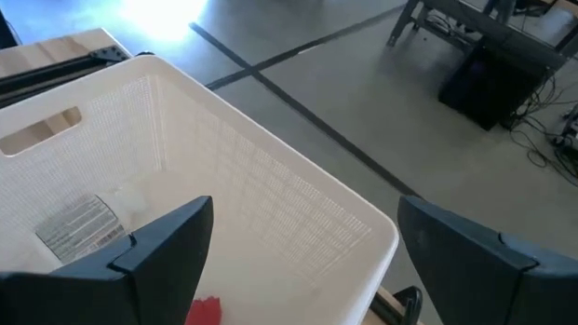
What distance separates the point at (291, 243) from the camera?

16.4 in.

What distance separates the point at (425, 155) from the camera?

84.1 in.

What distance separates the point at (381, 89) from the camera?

99.3 in.

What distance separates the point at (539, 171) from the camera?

90.1 in.

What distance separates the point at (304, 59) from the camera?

101.0 in.

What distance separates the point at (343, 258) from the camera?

14.4 in.

